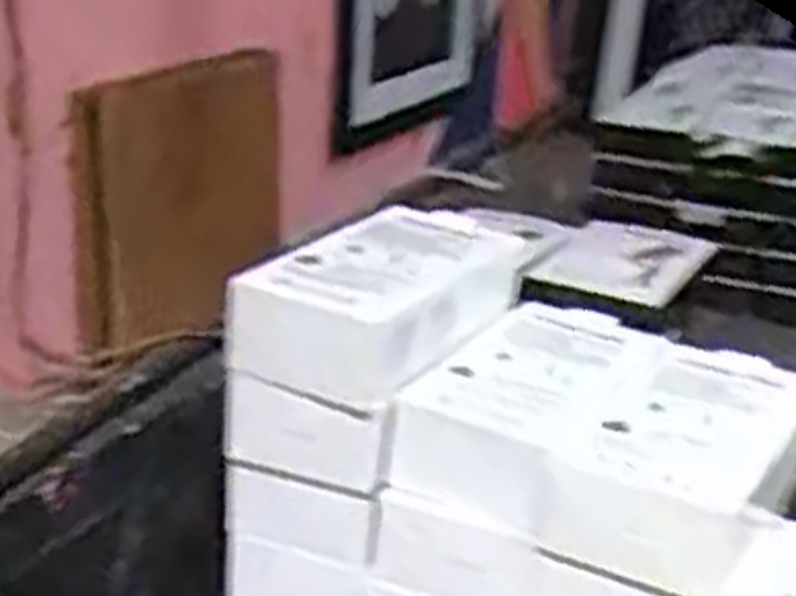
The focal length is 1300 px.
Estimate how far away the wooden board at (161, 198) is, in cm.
123.8
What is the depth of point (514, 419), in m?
0.56
